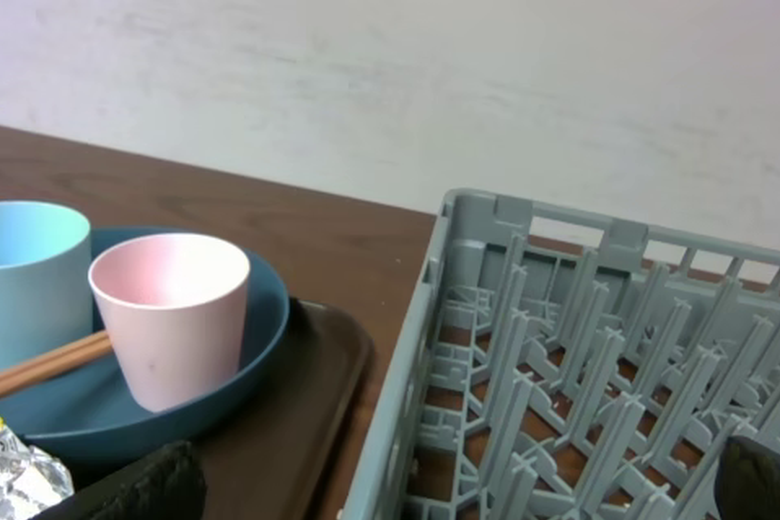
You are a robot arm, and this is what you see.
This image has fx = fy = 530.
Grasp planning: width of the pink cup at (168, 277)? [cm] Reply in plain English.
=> The pink cup at (168, 277) has a width of 6.8 cm.
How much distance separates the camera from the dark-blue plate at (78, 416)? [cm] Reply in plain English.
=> The estimated depth of the dark-blue plate at (78, 416) from the camera is 28.3 cm.
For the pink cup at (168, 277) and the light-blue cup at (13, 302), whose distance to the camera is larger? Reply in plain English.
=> Between the pink cup at (168, 277) and the light-blue cup at (13, 302), the object deeper in the scene is the pink cup.
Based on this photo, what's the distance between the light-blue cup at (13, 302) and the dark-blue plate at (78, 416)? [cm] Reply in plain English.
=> The distance from the light-blue cup at (13, 302) to the dark-blue plate at (78, 416) is 6.9 cm.
